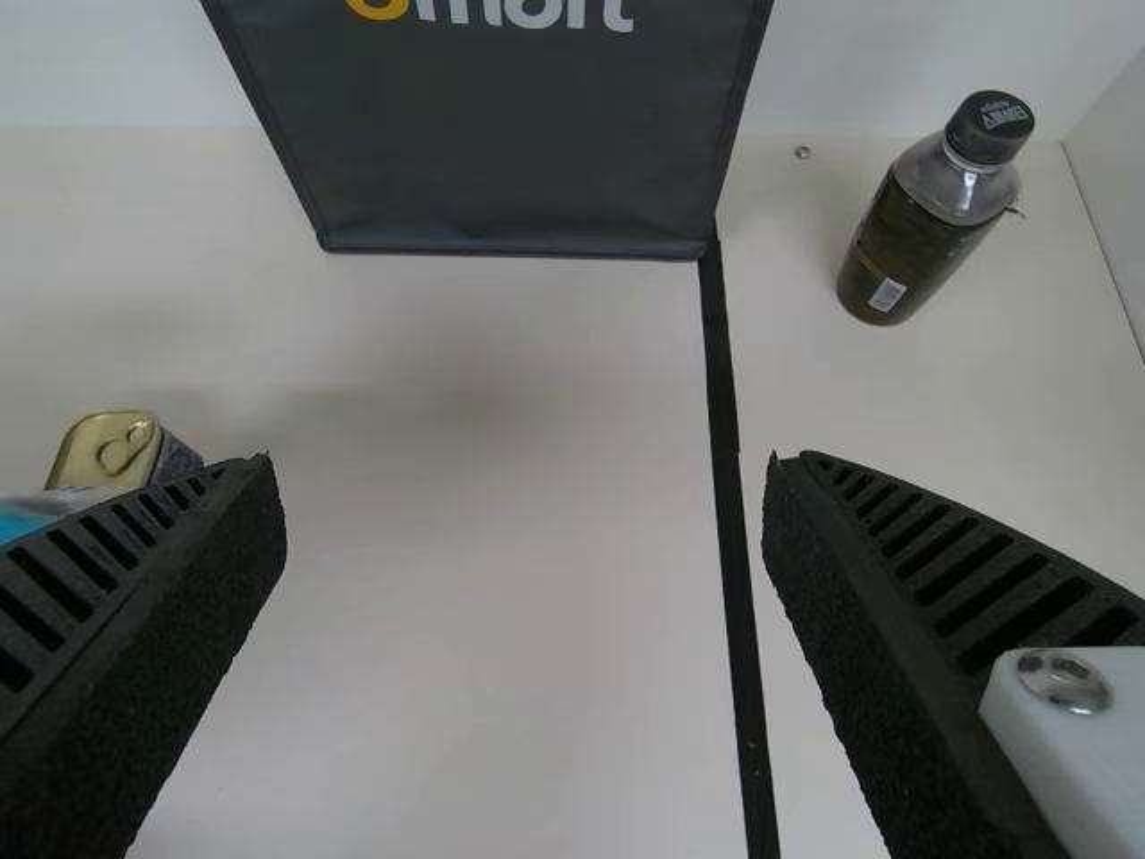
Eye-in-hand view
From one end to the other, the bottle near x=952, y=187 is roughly 16.5 centimetres.
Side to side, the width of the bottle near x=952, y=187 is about 6.9 centimetres.
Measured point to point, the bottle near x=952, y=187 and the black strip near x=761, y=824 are 37.2 centimetres apart.
